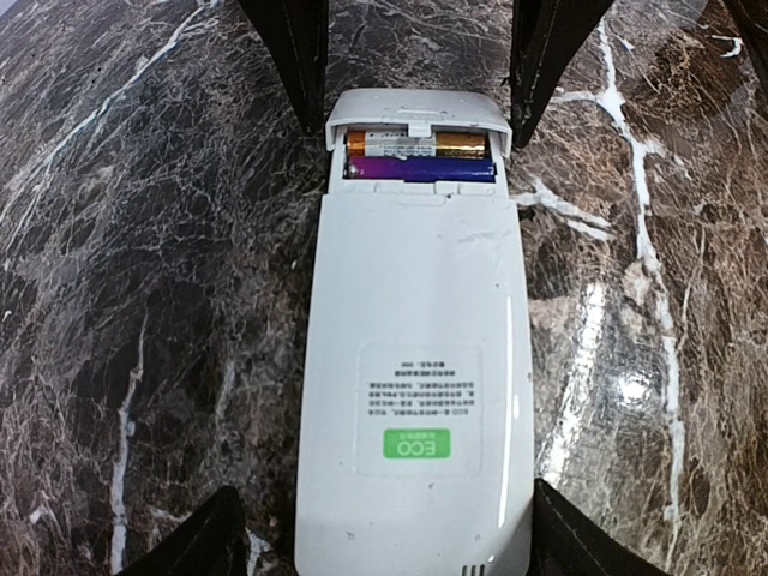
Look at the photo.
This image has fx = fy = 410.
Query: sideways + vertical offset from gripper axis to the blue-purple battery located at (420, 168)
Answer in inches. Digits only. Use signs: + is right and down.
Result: 0.4, -2.8
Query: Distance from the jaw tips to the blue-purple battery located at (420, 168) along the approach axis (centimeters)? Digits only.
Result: 5.6
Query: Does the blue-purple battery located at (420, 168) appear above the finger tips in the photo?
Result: yes
